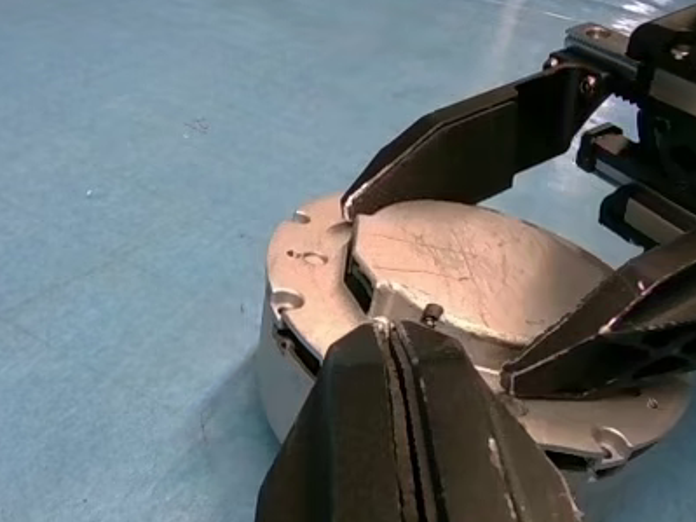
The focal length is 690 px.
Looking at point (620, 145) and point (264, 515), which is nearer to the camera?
point (264, 515)

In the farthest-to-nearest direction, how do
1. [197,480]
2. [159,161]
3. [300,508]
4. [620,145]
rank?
1. [159,161]
2. [620,145]
3. [197,480]
4. [300,508]

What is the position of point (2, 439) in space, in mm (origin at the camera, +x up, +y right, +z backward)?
(-36, -70, -137)

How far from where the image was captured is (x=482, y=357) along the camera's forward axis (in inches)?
4.98

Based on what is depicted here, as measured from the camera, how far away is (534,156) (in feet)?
0.587

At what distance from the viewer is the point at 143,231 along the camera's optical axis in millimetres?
201

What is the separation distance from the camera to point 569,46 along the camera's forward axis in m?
0.179

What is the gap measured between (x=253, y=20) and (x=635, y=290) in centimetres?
29.0

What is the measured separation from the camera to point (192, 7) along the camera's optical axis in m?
0.354

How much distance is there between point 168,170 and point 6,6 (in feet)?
0.515

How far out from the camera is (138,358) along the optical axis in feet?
0.534

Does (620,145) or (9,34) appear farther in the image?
(9,34)

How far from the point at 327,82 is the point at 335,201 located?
0.158 metres

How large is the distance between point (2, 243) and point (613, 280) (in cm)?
15.4

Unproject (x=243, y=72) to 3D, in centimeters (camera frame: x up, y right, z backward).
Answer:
(8.4, -4.6, -30.3)

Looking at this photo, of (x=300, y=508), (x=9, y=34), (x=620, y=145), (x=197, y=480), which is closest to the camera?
(x=300, y=508)

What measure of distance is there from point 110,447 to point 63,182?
4.03 inches

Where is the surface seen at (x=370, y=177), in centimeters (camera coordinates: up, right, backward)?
(1.9, 0.5, -15.9)

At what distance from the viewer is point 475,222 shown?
15.8 cm

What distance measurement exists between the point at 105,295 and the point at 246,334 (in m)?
0.038

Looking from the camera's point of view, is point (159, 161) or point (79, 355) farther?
point (159, 161)

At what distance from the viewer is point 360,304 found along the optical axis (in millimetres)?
138

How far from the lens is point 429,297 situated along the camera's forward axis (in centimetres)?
13.2
